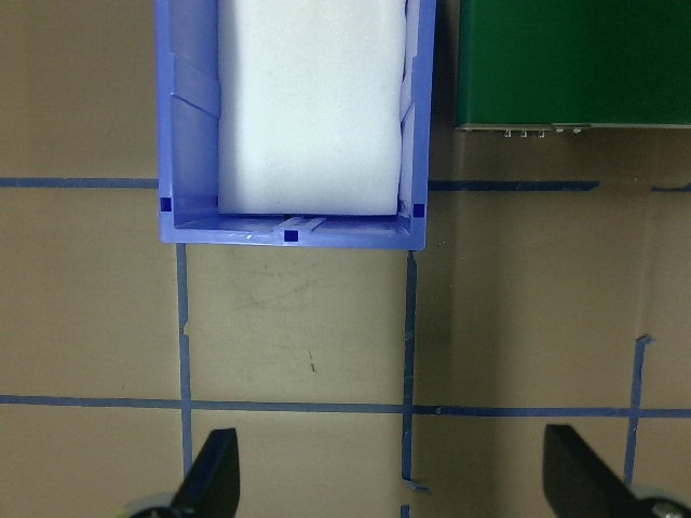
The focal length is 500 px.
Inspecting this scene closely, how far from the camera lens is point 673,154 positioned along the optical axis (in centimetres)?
54.8

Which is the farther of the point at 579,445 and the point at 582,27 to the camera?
the point at 582,27

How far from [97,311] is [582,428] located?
0.61 metres

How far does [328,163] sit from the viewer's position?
0.53 m

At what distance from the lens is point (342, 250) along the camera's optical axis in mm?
584

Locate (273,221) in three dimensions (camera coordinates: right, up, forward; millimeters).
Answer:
(-80, 40, 526)

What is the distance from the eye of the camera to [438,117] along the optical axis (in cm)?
55.4

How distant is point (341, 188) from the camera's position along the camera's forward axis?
21.08 inches

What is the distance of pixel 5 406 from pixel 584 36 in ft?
2.57

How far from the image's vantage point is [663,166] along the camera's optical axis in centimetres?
55.0

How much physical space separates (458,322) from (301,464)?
0.879 feet

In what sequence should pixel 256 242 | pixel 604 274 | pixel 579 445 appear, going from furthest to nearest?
pixel 604 274 > pixel 256 242 > pixel 579 445

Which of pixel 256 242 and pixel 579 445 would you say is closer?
pixel 579 445

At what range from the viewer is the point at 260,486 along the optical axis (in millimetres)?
639

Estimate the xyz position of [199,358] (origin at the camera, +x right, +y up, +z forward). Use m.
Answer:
(-0.186, -0.122, 0.615)

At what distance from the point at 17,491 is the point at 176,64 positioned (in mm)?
606

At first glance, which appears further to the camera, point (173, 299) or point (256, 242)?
point (173, 299)

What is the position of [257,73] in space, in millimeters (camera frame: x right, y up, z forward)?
(-96, 193, 519)

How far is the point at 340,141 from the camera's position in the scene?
0.53 meters

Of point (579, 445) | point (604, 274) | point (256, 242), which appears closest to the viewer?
point (579, 445)

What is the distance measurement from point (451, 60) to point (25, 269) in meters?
0.56

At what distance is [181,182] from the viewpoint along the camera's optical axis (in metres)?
0.45

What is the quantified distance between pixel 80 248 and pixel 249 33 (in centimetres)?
32.3
